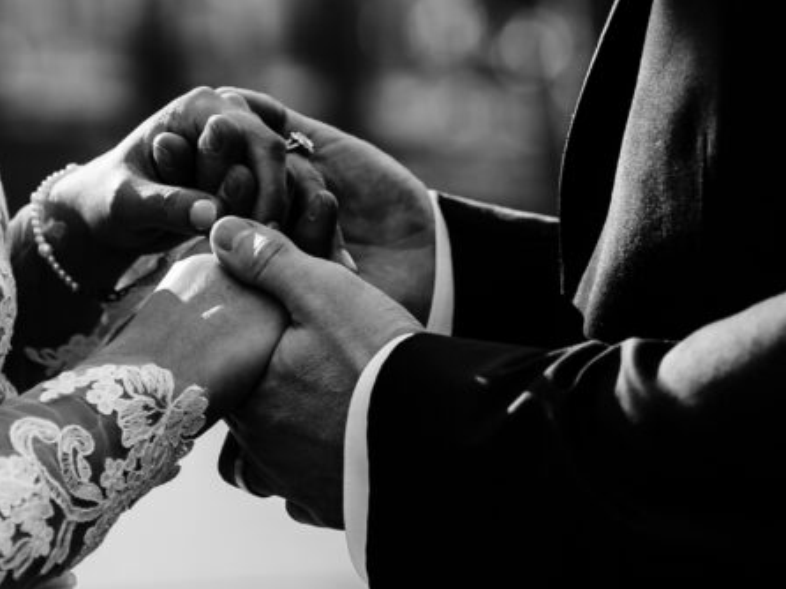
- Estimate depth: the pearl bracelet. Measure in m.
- About 1.27 m.
